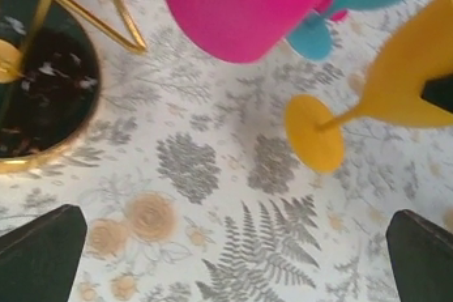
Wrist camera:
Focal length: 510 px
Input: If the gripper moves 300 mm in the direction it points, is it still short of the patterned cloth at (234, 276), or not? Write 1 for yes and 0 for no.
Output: 0
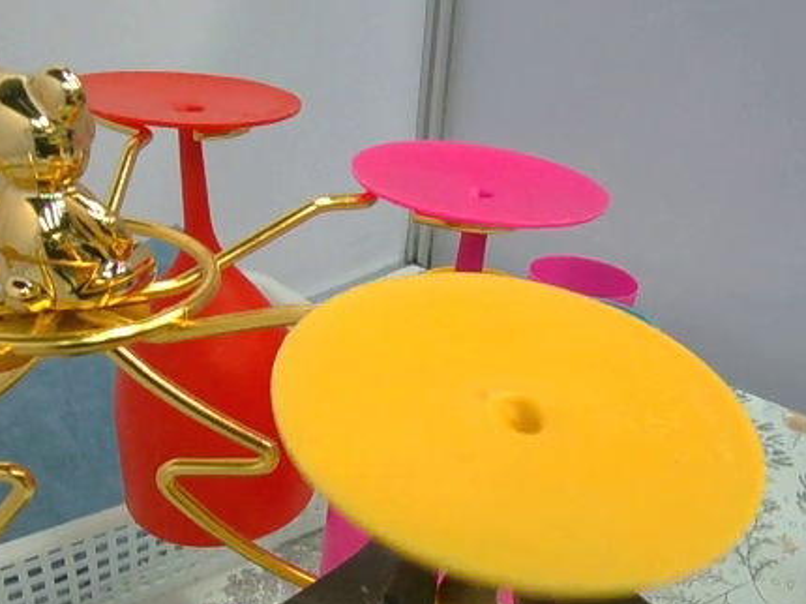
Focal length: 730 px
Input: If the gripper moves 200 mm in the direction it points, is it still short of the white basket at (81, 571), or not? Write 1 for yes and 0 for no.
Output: 0
